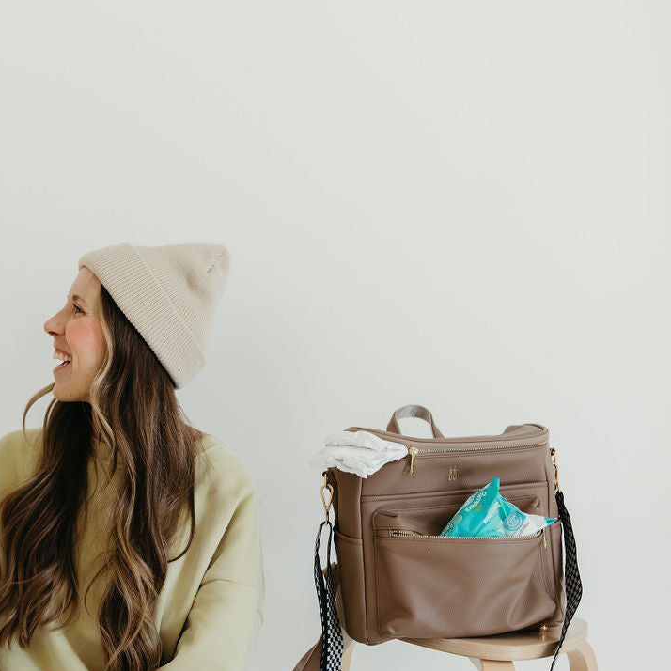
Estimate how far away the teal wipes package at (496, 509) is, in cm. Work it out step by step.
Edges: (448, 523), (556, 521)
Real span ≈ 17.8 cm
Apparent span = √((556 - 448)² + (523 - 521)²) = 108 px
Focal length ≈ 1130 px
Depth = focal length × real span / apparent span = 1130 × 17.8 / 108 = 186.2 cm
